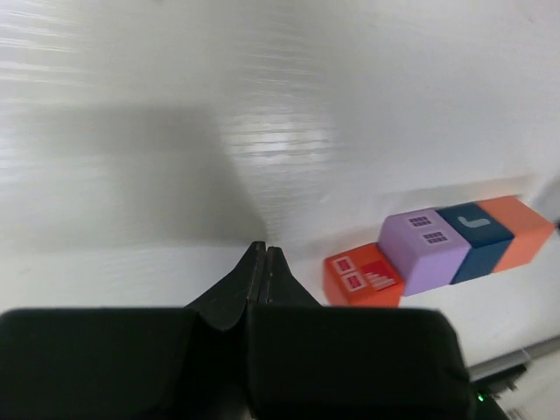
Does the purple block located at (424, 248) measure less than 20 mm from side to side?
Nope.
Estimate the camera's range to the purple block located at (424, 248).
156 mm.
